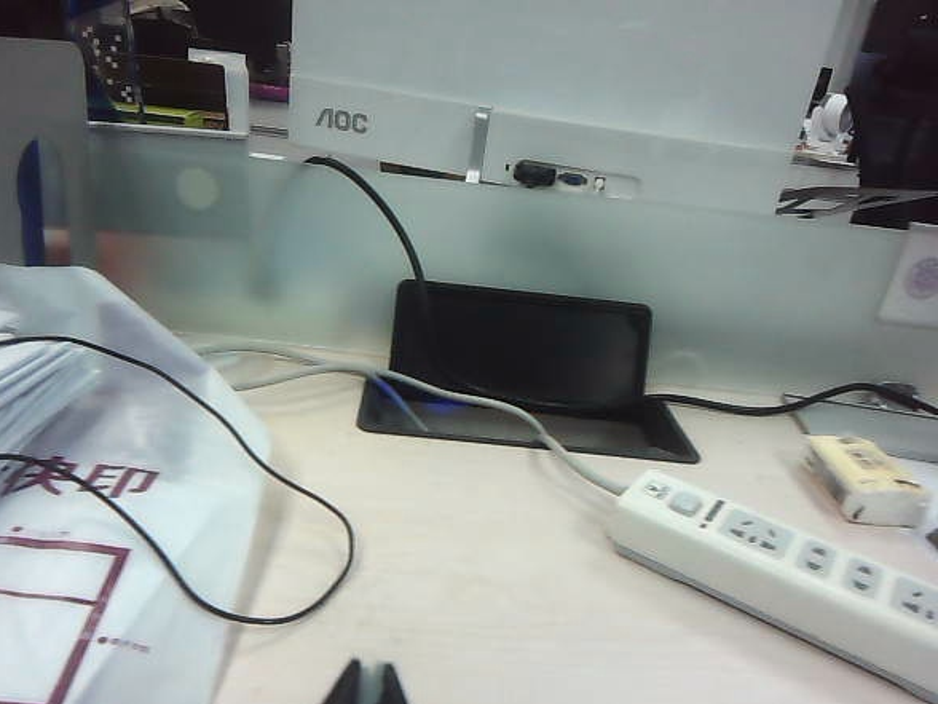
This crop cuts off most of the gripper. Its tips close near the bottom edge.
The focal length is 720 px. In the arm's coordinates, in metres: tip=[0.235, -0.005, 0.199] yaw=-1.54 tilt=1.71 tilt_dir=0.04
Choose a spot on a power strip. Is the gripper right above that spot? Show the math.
Power strip: at (868, 613)
Spot straight below the gripper: below the picture
Error right in the picture: about 0.229 m
Error up in the picture: about 0.221 m
Picture right, in the arm's axes = (cos(yaw), sin(yaw)) = (cos(-1.54), sin(-1.54)) = (0.031, -1.000)
Picture up, in the arm's axes = (-sin(yaw), cos(yaw)) = (1.000, 0.031)
Move = error right * picture right + error up * picture up = 0.229 * (0.031, -1.000) + 0.221 * (1.000, 0.031) = (0.228, -0.222) m
Goal = tip + move = (0.235, -0.005) + (0.228, -0.222) = (0.463, -0.227) m
Length of the move = sqrt(0.228^2 + (-0.222)^2) = 0.318 m
Lined up (within 0.02 m)? 0.318 >= 0.02, so no
